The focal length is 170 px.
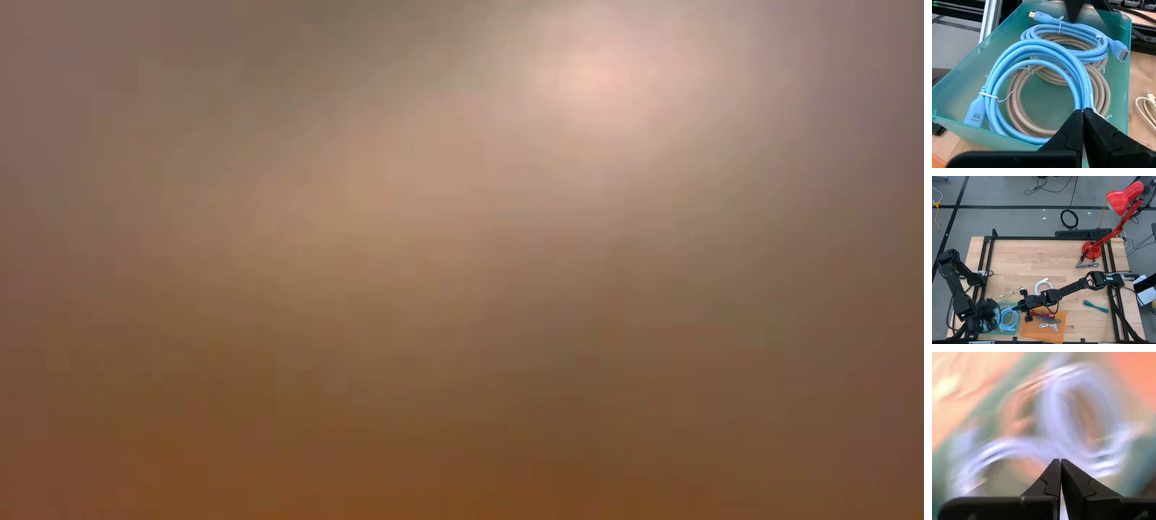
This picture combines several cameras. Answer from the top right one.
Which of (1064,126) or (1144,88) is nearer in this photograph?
(1064,126)

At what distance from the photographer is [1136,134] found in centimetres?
19.5

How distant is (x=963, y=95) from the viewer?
20.8 centimetres

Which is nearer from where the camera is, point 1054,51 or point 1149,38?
point 1054,51

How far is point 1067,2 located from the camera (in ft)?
0.544

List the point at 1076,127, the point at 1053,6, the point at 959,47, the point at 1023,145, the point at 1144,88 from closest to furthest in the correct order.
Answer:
the point at 1076,127
the point at 1023,145
the point at 1144,88
the point at 1053,6
the point at 959,47

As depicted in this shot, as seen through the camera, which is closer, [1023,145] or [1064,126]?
[1064,126]

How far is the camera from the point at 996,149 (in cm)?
18.6

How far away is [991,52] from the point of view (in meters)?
0.240

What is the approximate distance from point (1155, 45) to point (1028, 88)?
0.782 feet

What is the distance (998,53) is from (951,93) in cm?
8.9

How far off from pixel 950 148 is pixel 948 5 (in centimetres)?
36.4

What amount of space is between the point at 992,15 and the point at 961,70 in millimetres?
148

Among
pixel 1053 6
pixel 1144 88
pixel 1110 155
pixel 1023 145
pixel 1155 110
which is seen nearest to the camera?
pixel 1110 155

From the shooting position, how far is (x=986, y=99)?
172 mm

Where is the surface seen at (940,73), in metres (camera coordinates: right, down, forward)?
(-0.312, -0.033, 0.557)

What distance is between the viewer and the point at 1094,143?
7.3 cm

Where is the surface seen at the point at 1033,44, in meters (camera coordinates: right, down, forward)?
(-0.011, -0.041, 0.180)

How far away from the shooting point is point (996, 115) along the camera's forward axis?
0.553 feet

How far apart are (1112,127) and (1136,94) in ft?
0.634

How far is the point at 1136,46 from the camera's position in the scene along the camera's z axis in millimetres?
299

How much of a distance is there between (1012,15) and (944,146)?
0.646ft

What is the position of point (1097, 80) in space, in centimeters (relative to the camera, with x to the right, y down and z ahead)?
(6.5, -0.4, 20.3)
